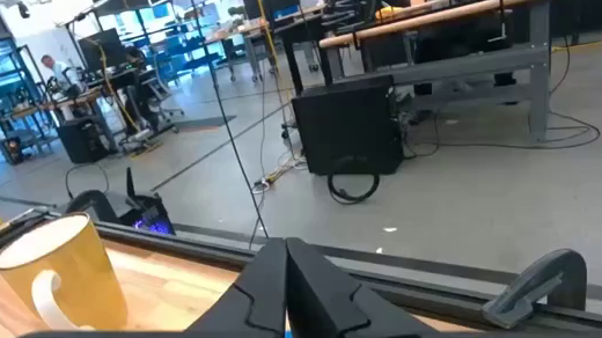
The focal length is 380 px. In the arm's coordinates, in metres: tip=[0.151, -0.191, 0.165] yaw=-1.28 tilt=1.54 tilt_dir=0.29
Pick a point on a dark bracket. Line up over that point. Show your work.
Dark bracket: at (552, 279)
Going straight down, the gripper lands: below the picture
Gap right in the picture ≈ 0.171 m
Gap up in the picture ≈ 0.132 m
Picture right, in the arm's axes = (cos(yaw), sin(yaw)) = (cos(-1.28), sin(-1.28)) = (0.287, -0.958)
Picture up, in the arm's axes = (-sin(yaw), cos(yaw)) = (0.958, 0.287)
Move = gap right · picture right + gap up · picture up = 0.171 · (0.287, -0.958) + 0.132 · (0.958, 0.287) = (0.176, -0.126) m
New position = tip + move = (0.151, -0.191) + (0.176, -0.126) = (0.327, -0.317) m
Distance to move = √(0.176² + (-0.126)²) = 0.216 m
Lined up before moving (within 0.02 m)? 0.216 ≥ 0.02, so no
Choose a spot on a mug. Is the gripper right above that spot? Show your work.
Mug: at (53, 265)
Going straight down, the gripper lands: below the picture
Gap right in the picture ≈ -0.225 m
Gap up in the picture ≈ 0.197 m
Picture right, in the arm's axes = (cos(yaw), sin(yaw)) = (cos(-1.28), sin(-1.28)) = (0.287, -0.958)
Picture up, in the arm's axes = (-sin(yaw), cos(yaw)) = (0.958, 0.287)
Move = gap right · picture right + gap up · picture up = -0.225 · (0.287, -0.958) + 0.197 · (0.958, 0.287) = (0.124, 0.272) m
New position = tip + move = (0.151, -0.191) + (0.124, 0.272) = (0.275, 0.081) m
Distance to move = √(0.124² + 0.272²) = 0.299 m
Lined up (within 0.02 m)? 0.299 ≥ 0.02, so no
